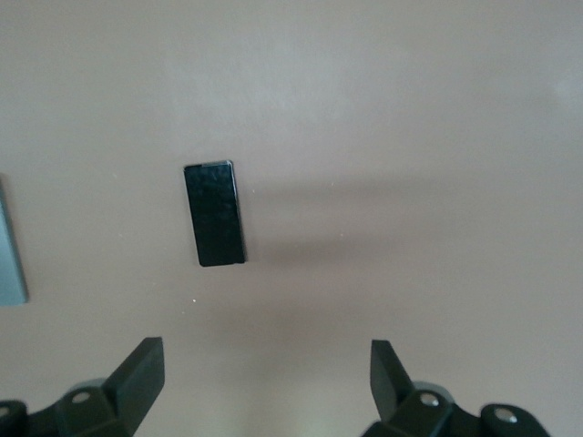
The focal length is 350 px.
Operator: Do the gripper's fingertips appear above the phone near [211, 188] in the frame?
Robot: No.
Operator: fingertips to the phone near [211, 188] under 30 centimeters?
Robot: No.
